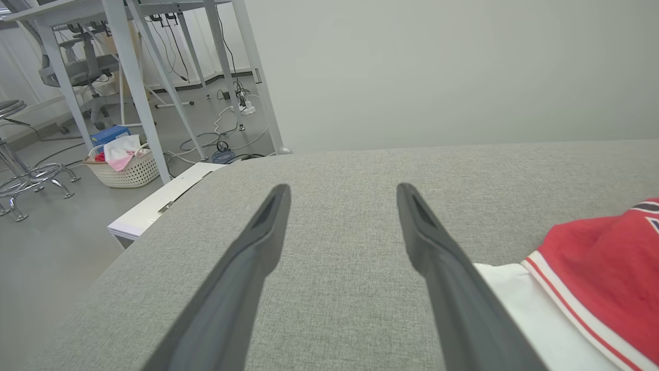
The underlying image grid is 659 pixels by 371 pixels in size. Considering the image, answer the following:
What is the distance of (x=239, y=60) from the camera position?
2.662m

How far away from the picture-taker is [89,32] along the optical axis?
1759mm

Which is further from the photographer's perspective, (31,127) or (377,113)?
(31,127)

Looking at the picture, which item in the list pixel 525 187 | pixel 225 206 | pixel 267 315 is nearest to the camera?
pixel 267 315

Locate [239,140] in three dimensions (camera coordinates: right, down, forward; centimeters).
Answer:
(-52.1, -26.0, 153.2)

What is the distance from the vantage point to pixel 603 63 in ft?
1.550

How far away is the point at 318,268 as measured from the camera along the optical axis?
0.239 meters

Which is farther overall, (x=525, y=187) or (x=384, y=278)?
(x=525, y=187)

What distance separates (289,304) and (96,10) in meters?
1.446

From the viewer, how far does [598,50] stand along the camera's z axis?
1.515 ft

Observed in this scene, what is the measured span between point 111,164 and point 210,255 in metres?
1.178

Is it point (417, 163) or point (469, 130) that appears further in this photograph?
point (469, 130)

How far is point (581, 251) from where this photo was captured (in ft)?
0.623

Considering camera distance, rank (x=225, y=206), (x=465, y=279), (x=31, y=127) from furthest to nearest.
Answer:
(x=31, y=127) > (x=225, y=206) > (x=465, y=279)

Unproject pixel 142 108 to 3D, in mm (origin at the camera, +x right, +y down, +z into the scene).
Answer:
(-662, -273, 921)

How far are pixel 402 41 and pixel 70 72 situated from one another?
2.464 metres

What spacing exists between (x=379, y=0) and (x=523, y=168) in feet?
1.323

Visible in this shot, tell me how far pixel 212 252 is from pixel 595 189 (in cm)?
39.8

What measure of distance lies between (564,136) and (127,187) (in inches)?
64.50

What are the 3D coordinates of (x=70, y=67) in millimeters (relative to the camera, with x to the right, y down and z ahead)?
(-1882, -856, 1825)

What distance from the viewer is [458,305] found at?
62 mm

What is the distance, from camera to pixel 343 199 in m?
0.310

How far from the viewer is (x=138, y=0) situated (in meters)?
1.032
